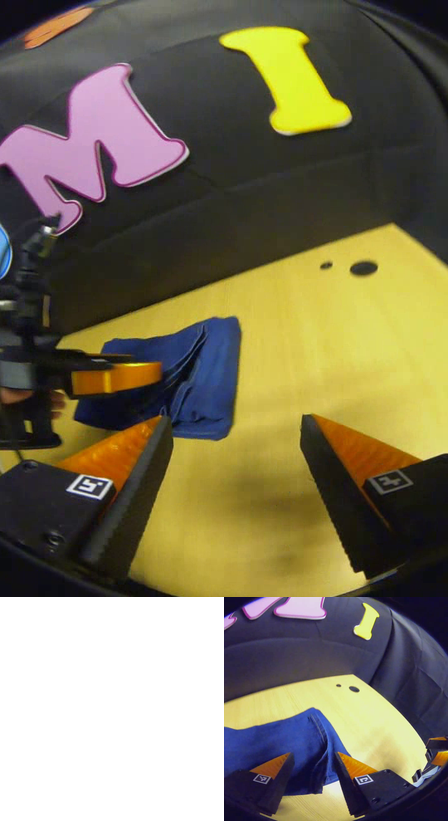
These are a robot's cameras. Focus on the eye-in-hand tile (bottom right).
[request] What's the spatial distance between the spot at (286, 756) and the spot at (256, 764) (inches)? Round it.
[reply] About 4 in.
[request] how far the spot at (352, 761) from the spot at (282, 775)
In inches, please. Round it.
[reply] About 3 in.
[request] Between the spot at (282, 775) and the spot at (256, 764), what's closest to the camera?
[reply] The spot at (282, 775).
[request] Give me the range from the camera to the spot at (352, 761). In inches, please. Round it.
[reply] About 4 in.
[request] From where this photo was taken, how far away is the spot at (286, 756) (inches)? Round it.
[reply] About 4 in.
